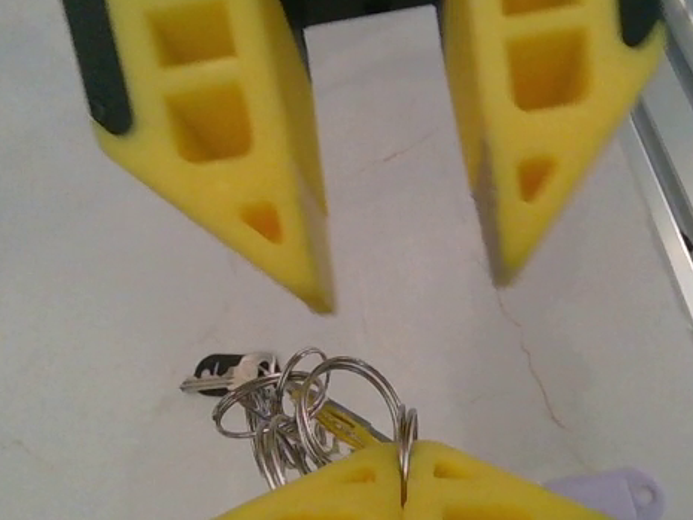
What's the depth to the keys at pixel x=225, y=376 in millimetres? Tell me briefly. Measured from the camera, the keys at pixel x=225, y=376 is 304 mm away.
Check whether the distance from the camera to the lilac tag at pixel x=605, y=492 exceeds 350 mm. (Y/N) N.
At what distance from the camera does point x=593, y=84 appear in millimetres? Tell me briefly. In this image, the depth of point x=593, y=84 is roughly 75 mm.
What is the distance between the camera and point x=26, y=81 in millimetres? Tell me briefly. Along the camera's viewing axis, point x=26, y=81 is 497 mm out.
